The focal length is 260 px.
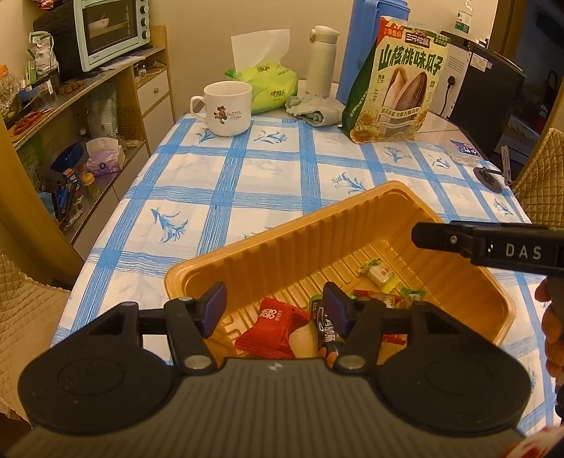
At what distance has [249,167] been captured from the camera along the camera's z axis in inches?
15.21

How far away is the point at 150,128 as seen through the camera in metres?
1.011

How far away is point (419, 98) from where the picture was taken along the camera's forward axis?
414 millimetres

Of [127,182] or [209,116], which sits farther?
[127,182]

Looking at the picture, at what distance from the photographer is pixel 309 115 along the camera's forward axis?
485 millimetres

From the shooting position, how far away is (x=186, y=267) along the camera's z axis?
192 millimetres

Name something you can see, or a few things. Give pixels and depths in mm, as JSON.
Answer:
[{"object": "green tissue pack", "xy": [267, 82], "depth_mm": 480}, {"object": "toaster oven", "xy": [105, 31], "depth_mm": 617}, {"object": "red candy", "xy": [271, 325], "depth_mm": 202}, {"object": "folded cloth", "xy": [313, 111], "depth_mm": 466}, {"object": "blue jug", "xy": [363, 46], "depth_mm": 417}, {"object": "dark bar", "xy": [325, 334], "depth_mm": 206}]

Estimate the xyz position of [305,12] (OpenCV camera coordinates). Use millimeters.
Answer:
(122, -858, 815)

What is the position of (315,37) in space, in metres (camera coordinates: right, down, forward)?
(0.096, -0.442, 0.508)

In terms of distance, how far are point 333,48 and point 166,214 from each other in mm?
533

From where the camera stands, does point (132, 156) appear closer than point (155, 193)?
No

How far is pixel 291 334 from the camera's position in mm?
225

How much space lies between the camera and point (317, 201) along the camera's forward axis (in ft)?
1.136

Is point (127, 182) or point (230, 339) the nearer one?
point (230, 339)

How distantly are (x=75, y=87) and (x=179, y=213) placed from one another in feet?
2.264

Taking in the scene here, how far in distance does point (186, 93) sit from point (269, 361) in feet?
4.409

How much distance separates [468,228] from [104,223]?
977 mm

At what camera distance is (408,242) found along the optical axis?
28.0cm
